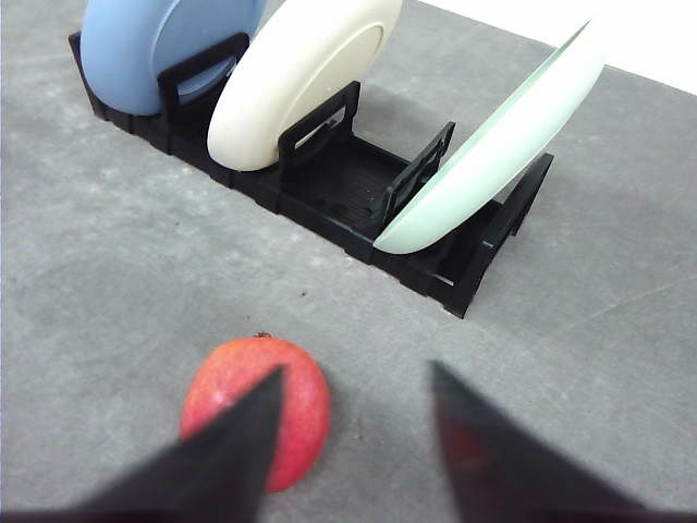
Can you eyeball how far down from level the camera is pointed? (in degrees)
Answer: 50
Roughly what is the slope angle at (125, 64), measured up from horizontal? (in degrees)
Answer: 69
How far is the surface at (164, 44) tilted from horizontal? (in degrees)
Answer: 66
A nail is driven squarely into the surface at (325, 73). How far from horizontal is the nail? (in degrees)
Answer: 24
